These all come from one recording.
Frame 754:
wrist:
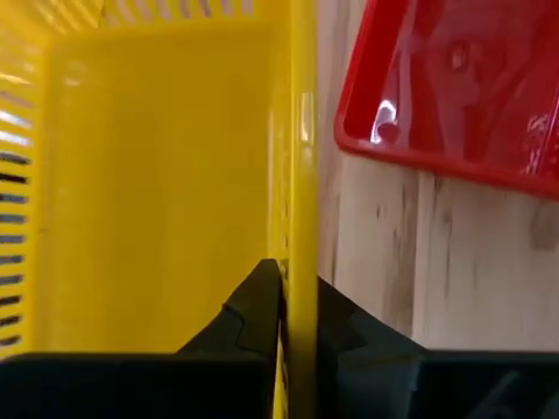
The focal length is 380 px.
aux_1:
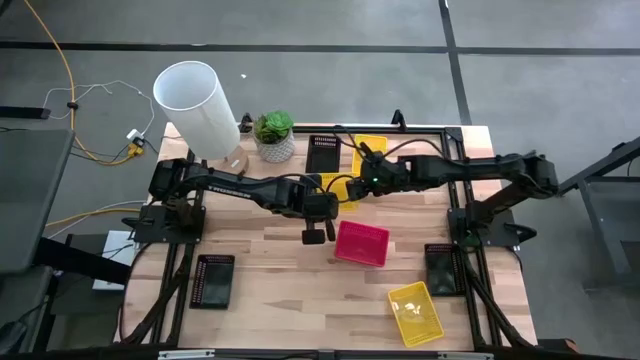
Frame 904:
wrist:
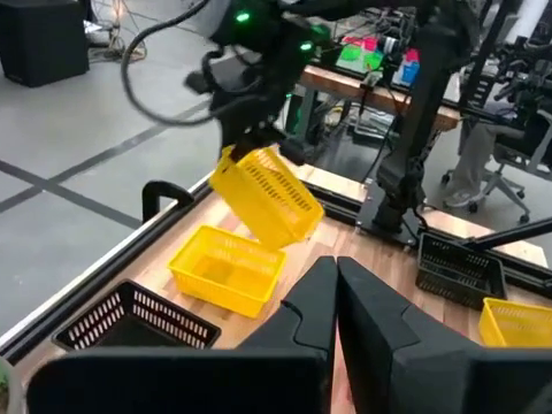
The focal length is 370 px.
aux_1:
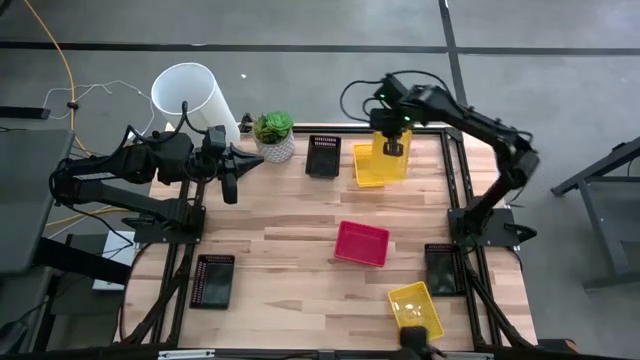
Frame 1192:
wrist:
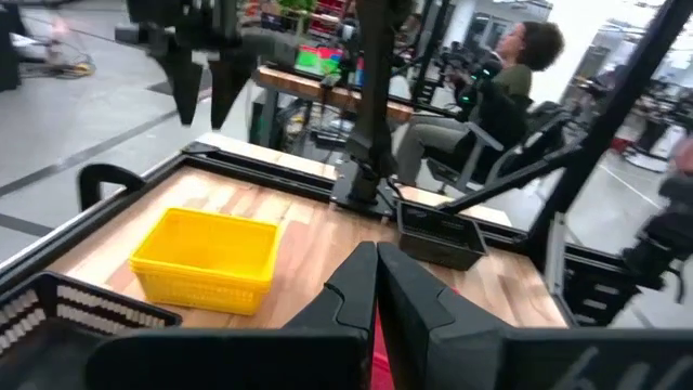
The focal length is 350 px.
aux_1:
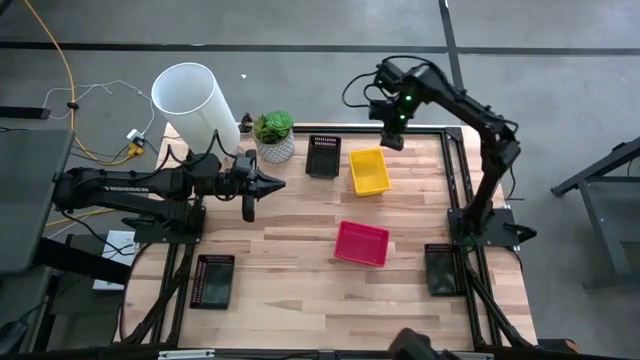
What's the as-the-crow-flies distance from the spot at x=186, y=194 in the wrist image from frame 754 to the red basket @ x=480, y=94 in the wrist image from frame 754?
0.17 metres.

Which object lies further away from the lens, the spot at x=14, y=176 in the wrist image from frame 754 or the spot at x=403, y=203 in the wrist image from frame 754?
The spot at x=403, y=203 in the wrist image from frame 754.

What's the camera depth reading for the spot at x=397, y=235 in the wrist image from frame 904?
0.73 metres.

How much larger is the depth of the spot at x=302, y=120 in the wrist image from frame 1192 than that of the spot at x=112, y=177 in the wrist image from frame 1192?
2.20 metres.

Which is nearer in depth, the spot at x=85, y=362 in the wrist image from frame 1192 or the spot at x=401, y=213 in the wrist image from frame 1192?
The spot at x=85, y=362 in the wrist image from frame 1192.

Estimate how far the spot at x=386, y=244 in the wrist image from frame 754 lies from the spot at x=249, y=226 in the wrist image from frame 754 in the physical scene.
0.09 metres.

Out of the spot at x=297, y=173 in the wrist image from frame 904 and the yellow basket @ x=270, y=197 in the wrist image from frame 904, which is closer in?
The yellow basket @ x=270, y=197 in the wrist image from frame 904.

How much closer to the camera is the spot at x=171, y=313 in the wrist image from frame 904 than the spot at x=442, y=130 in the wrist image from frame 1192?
1.30 metres.

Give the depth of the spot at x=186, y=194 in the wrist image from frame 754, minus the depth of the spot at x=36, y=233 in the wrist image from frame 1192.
-1.38 metres.

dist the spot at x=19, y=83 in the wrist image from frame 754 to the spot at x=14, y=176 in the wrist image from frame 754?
0.05 metres.

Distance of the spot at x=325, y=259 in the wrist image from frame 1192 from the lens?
0.56 metres.

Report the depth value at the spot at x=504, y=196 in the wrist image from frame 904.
2.68 metres.

